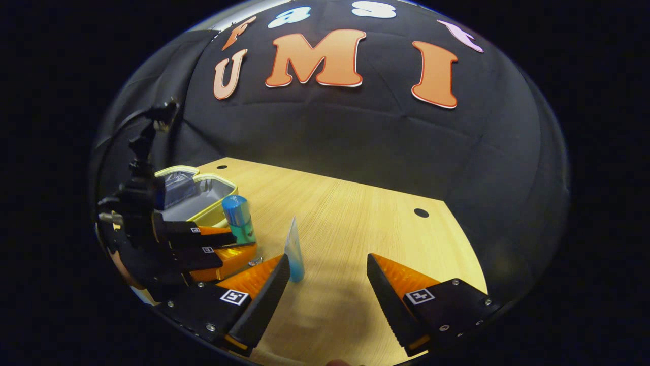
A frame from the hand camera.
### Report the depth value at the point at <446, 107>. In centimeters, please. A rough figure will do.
34 cm

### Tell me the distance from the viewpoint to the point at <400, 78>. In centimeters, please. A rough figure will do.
35 cm

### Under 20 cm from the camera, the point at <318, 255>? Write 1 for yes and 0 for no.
0

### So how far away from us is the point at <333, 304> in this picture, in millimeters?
190 mm

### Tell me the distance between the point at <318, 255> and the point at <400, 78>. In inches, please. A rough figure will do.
22 in

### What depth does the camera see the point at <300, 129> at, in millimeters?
547 mm

